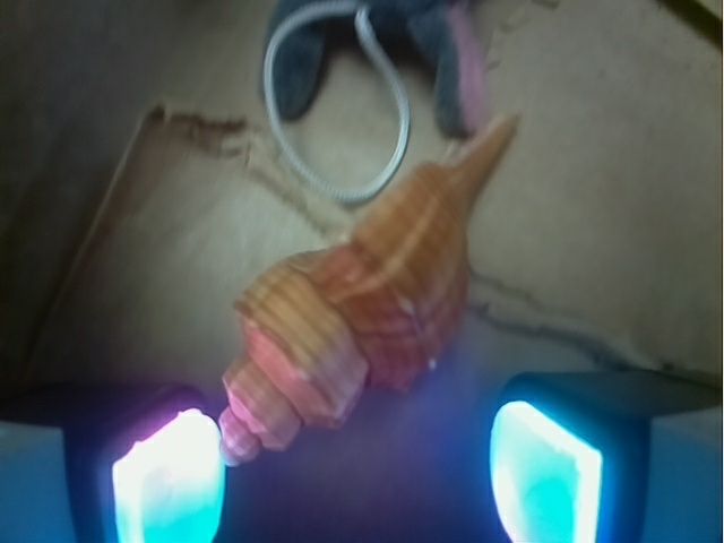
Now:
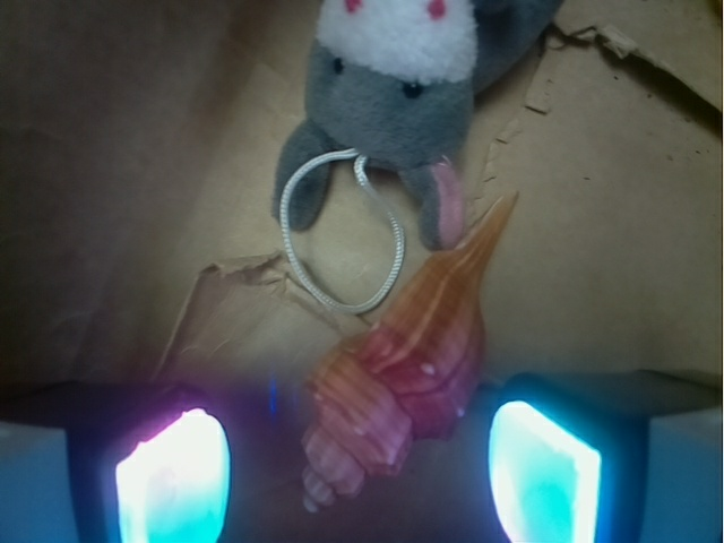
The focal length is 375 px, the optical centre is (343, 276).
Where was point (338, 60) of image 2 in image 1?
out of view
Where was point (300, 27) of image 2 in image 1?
out of view
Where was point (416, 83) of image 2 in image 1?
out of view
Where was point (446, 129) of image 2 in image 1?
out of view
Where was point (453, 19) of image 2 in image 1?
out of view
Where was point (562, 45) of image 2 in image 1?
out of view
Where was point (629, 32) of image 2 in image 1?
out of view
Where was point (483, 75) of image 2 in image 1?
out of view
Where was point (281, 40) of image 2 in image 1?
out of view
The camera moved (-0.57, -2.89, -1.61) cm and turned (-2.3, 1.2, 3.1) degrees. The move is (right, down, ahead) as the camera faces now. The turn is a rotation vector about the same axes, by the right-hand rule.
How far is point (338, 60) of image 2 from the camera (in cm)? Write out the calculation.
Same point in image 1: out of view, so can't triangulate
Estimated depth ≈ 7.6 cm
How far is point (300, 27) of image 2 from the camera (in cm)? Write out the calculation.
Same point in image 1: out of view, so can't triangulate
Estimated depth ≈ 10.9 cm
